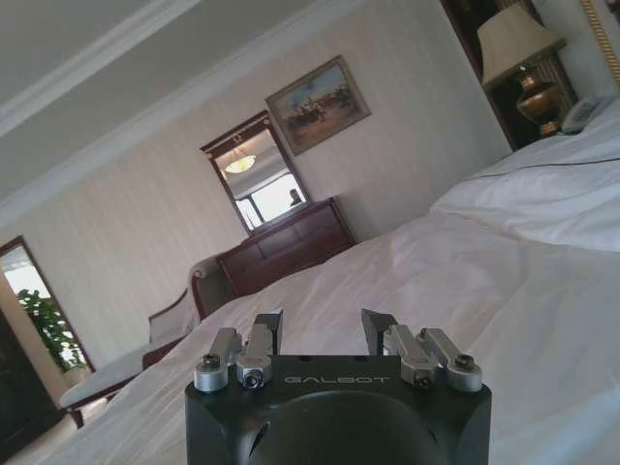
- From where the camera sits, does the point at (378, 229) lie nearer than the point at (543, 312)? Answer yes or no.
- no
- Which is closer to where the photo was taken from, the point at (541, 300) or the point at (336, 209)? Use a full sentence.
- Checking the point at (541, 300) against the point at (336, 209), the one with less depth is the point at (541, 300).
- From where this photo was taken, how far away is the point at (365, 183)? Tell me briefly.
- The point at (365, 183) sits 3.53 m from the camera.
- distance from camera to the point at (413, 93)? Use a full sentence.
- The distance between the lens and the point at (413, 93) is 3.38 m.
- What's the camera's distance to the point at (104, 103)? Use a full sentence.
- The point at (104, 103) has a depth from the camera of 3.19 m.
